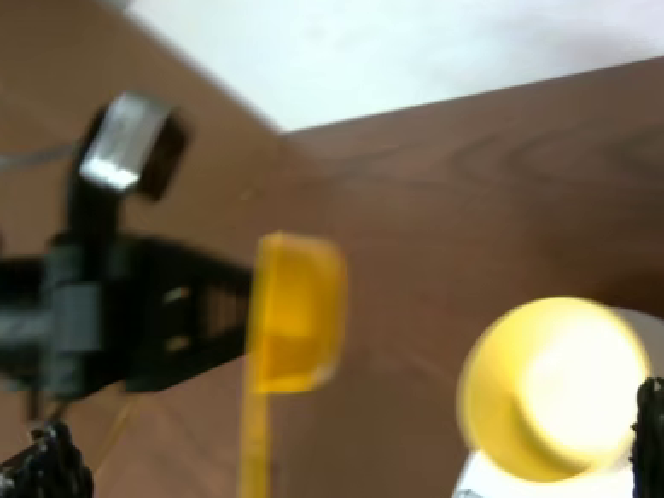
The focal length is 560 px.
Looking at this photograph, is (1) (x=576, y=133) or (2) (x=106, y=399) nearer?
(1) (x=576, y=133)

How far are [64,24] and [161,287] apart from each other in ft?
2.66

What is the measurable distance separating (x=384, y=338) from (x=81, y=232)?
0.40 m

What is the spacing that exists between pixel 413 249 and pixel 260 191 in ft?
1.54

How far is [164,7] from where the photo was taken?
2.809ft

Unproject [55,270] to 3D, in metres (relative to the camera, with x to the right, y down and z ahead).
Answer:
(-0.103, 0.008, 0.206)

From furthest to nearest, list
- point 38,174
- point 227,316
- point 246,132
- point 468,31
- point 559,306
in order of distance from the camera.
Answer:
point 246,132 > point 38,174 > point 468,31 > point 559,306 > point 227,316

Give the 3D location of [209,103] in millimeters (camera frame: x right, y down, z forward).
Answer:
(-221, -263, 1007)

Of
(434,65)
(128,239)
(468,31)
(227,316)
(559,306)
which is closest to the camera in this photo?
(128,239)

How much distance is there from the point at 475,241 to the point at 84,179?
0.41 metres

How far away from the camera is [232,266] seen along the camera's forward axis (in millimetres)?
243

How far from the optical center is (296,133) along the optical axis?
1.03 m

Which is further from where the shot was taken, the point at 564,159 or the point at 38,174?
the point at 38,174

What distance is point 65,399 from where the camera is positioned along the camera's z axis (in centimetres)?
20.2

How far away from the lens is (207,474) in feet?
2.30

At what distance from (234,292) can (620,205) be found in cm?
35.6

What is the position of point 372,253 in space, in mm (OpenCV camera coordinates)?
(50, 5, 678)

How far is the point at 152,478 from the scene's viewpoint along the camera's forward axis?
2.619 feet

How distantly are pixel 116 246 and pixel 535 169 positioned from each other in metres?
0.44

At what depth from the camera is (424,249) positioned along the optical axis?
611 mm

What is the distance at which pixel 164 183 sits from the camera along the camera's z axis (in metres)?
0.26

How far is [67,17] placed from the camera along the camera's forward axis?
86.8 cm

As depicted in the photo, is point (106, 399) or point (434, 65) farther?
point (106, 399)
